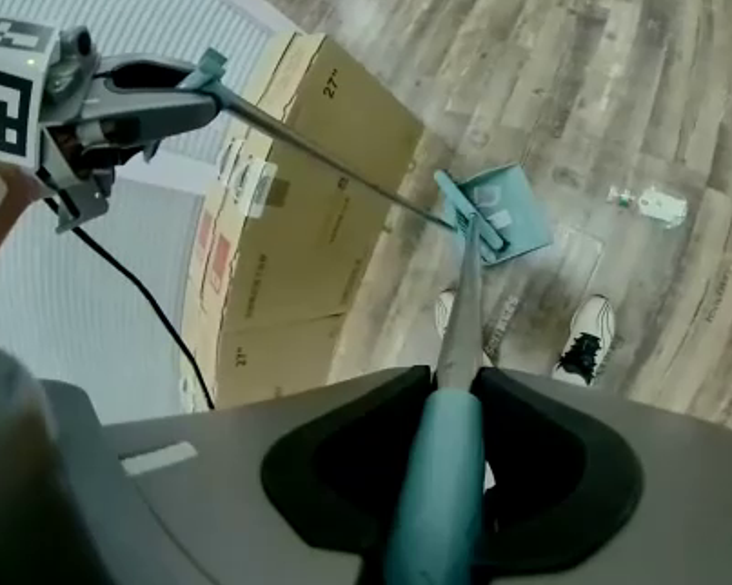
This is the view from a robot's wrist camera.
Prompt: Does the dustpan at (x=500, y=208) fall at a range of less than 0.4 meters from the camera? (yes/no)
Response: no

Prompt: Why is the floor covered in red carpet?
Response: It isn't; it's greyish-brown wood-look planks.

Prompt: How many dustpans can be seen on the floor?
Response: One

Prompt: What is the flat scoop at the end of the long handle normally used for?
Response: It is used for collecting dirt and debris swept up off the floor.

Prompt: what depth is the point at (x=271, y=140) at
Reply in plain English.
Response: 0.503 meters, roughly.

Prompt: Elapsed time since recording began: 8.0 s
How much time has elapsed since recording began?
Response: 8.0 s

